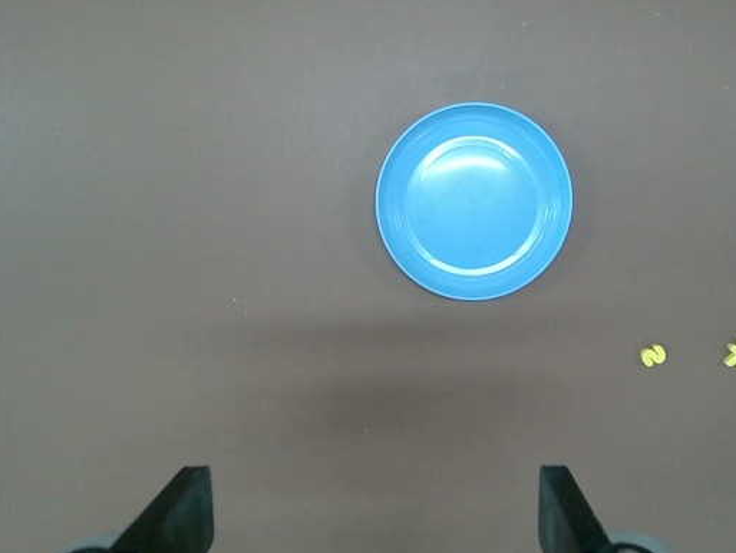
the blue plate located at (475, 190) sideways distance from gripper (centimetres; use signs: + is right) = 7
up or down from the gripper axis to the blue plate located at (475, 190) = up
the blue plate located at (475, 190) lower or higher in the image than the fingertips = higher
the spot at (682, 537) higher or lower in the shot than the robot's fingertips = lower
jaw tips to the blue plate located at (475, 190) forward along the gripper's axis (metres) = 0.42
